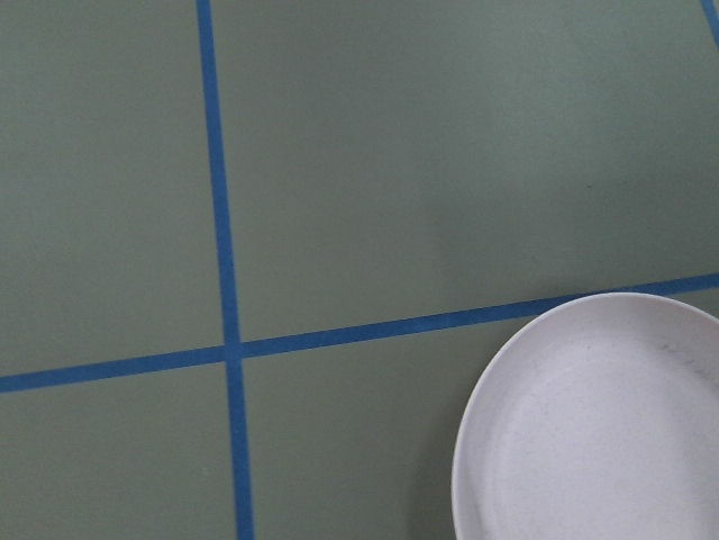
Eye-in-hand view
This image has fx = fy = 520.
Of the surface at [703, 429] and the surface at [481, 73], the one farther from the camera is the surface at [481, 73].
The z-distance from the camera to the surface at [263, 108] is 36.8 cm.
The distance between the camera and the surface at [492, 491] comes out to 31.1 cm.
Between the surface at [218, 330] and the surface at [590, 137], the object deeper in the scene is the surface at [590, 137].
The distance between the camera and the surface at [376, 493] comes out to 31.3 cm.
